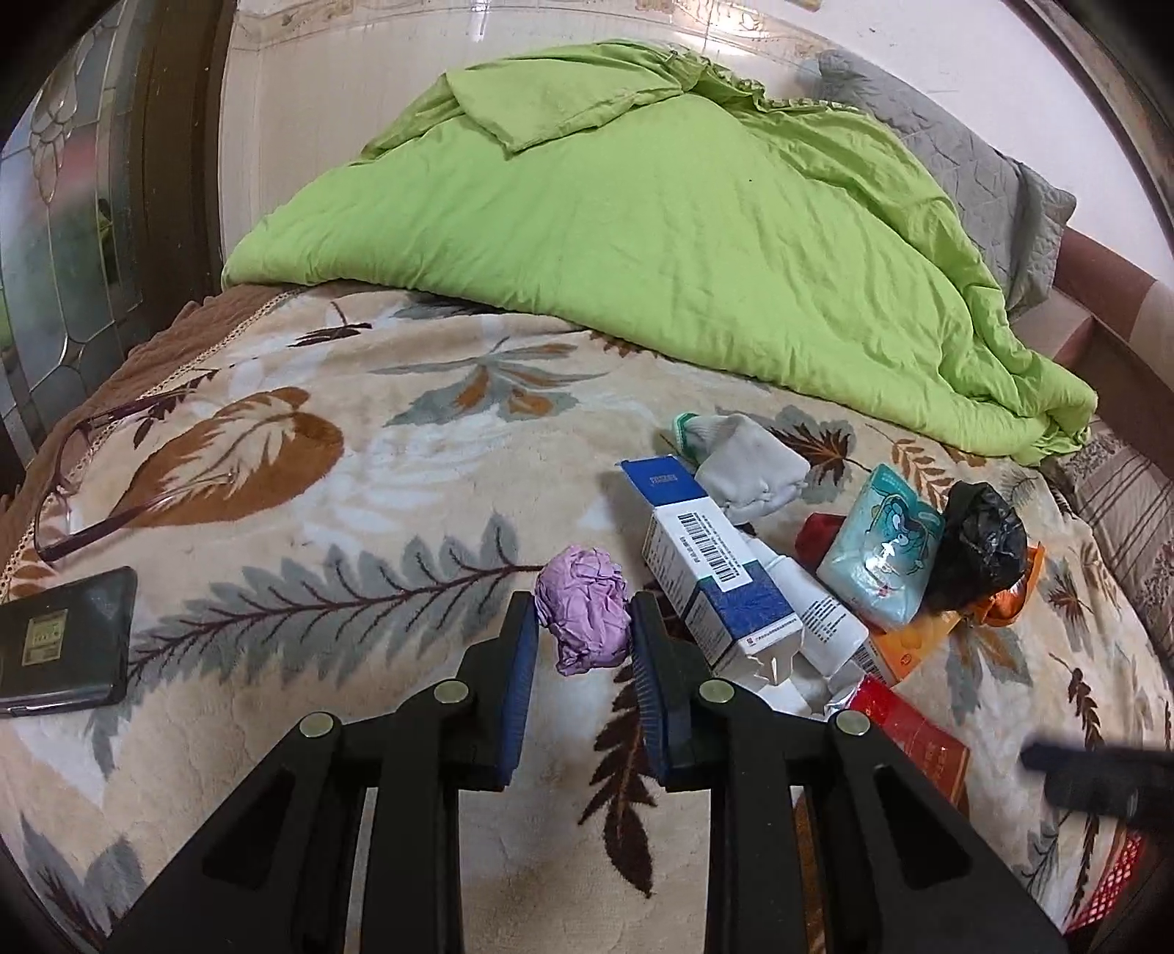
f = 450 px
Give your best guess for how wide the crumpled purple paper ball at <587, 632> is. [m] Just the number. 0.024
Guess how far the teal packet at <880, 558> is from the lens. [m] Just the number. 0.173
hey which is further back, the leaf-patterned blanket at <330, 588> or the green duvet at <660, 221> green duvet
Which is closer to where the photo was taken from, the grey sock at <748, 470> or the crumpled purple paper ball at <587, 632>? crumpled purple paper ball
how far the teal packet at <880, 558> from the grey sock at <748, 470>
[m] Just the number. 0.078
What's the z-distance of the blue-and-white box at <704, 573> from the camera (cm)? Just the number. 16.9
